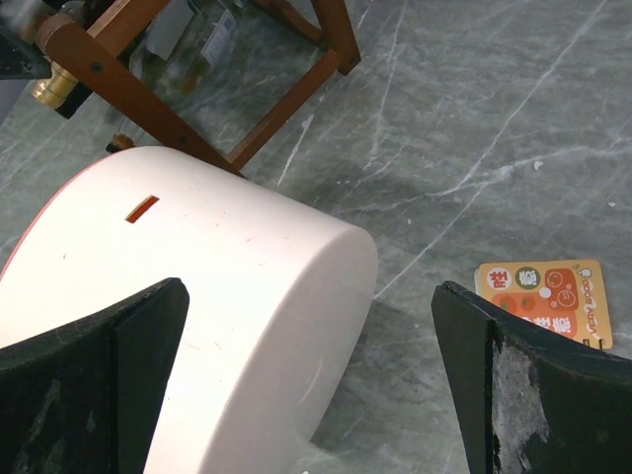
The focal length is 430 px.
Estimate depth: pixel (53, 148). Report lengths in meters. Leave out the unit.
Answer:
0.642
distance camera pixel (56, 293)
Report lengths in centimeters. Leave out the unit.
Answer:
23.8
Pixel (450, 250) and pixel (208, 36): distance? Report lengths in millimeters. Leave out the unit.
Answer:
405
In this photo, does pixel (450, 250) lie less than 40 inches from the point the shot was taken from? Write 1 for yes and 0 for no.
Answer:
1
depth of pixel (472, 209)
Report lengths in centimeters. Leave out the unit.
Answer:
43.7
